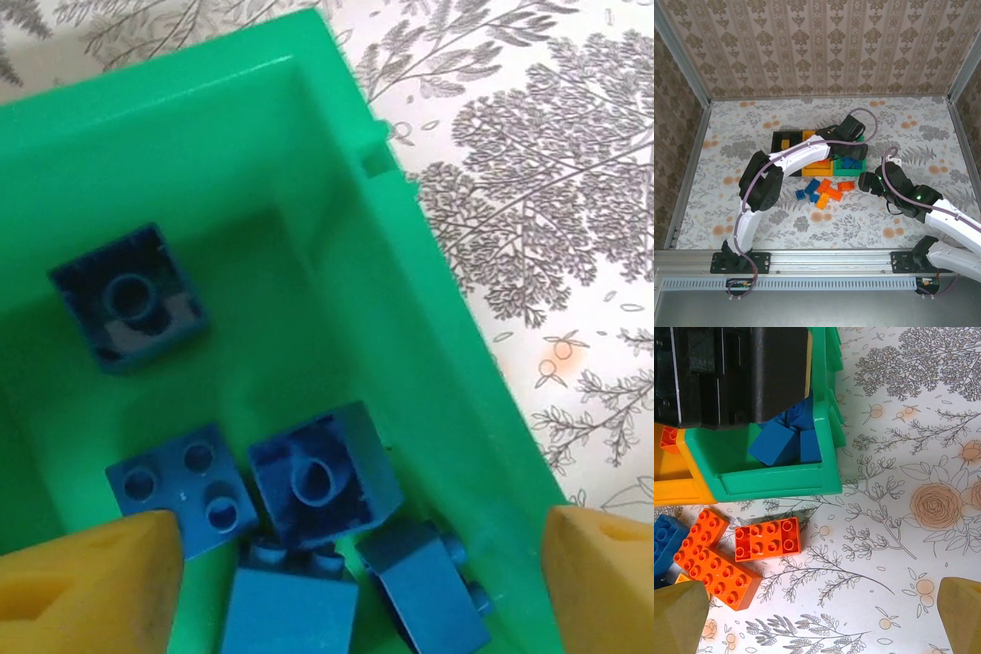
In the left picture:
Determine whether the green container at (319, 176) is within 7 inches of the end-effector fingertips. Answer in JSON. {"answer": true}
